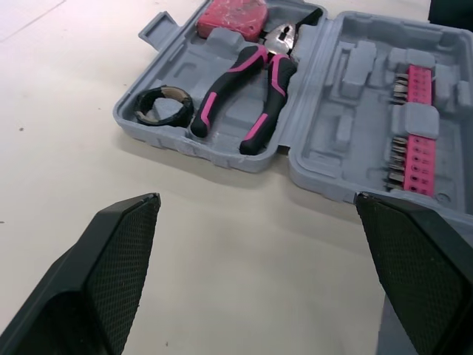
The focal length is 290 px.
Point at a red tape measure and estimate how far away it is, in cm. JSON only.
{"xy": [233, 18], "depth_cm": 27.3}
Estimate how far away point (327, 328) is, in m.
0.138
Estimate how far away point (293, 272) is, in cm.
15.3
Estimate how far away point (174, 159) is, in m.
0.200
